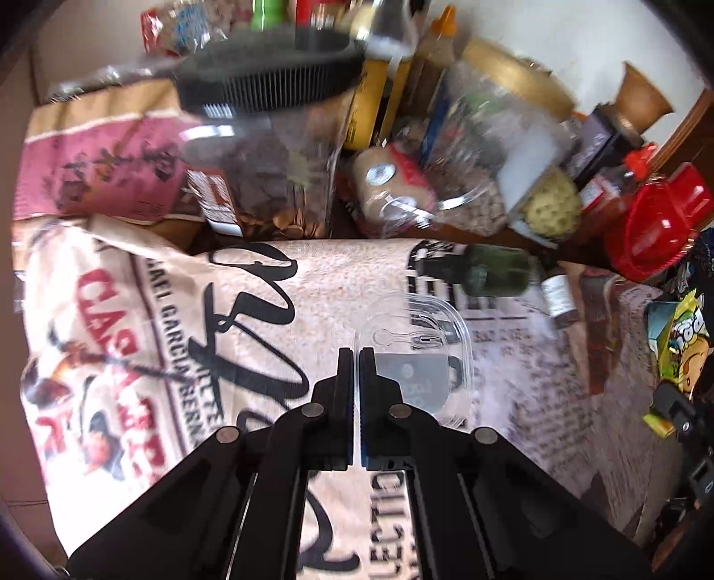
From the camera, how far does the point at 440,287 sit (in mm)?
203

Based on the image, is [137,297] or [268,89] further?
[137,297]

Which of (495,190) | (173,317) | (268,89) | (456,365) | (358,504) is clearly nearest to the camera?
(268,89)

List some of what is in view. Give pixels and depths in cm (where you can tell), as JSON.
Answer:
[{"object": "black-lidded jar", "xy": [268, 134], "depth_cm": 9.6}, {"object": "small dark green bottle", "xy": [491, 270], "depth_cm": 18.2}, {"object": "printed cloth", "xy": [321, 286], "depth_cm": 18.7}, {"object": "clear plastic tray", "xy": [420, 353]}]

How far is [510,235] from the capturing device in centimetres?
24.2

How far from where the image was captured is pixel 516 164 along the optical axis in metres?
0.174

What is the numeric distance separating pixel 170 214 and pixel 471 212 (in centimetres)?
23.8

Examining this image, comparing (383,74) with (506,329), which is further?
(506,329)

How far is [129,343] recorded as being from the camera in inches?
5.57

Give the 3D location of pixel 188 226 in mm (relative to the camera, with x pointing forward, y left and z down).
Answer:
(155, 112, -41)

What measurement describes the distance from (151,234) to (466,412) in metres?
0.235

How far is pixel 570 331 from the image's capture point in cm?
20.7

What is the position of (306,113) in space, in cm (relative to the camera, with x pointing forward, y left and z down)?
(9.3, 2.0, -7.0)

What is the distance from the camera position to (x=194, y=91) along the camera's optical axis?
0.071m

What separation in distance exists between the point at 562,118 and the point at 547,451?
0.842ft

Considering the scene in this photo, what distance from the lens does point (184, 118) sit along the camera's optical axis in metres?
0.085

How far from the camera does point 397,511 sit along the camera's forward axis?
0.136 meters

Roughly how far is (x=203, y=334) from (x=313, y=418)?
131 millimetres
